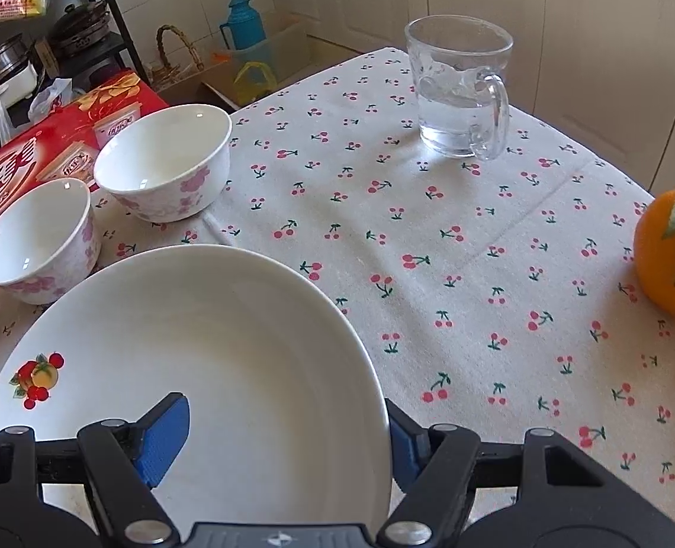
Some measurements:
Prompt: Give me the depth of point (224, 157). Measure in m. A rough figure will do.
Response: 0.30 metres

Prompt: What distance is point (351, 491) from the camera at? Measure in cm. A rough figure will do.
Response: 11 centimetres

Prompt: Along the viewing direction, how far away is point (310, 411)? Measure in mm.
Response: 135 millimetres

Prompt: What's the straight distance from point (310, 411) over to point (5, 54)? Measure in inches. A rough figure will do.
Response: 53 inches

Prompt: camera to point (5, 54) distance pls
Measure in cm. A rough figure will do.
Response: 87 centimetres

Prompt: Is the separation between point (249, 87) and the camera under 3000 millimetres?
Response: Yes

